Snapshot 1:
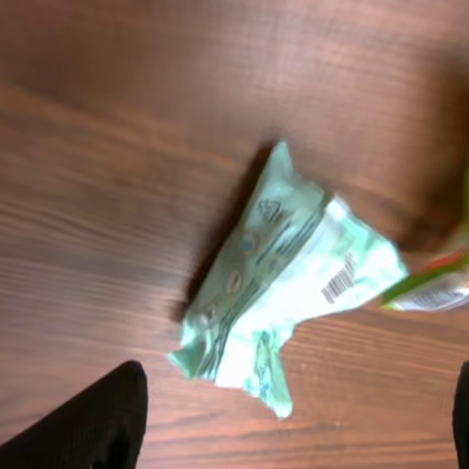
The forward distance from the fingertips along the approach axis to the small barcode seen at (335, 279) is 3.5 inches.
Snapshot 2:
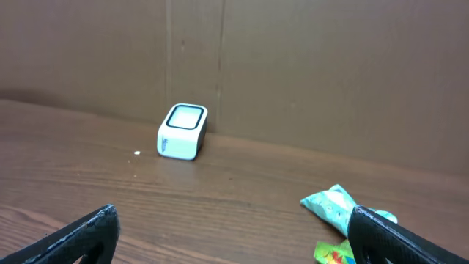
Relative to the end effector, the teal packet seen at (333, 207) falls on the right.
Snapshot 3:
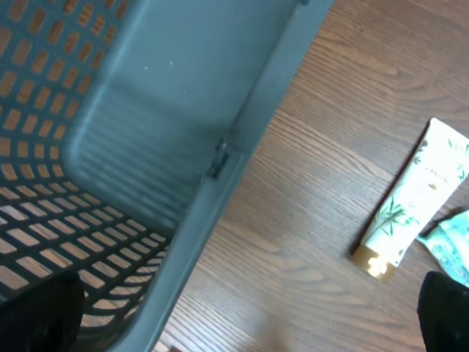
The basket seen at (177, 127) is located 15.0 inches from the end effector's fingertips.
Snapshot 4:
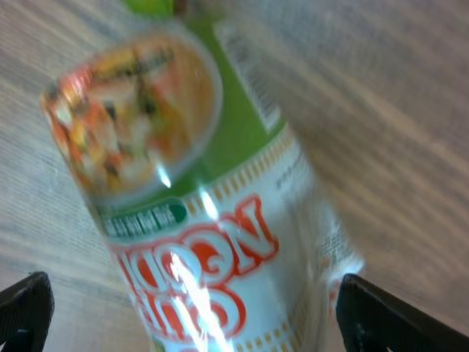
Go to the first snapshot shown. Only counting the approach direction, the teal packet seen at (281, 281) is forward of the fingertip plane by 3.2 inches.
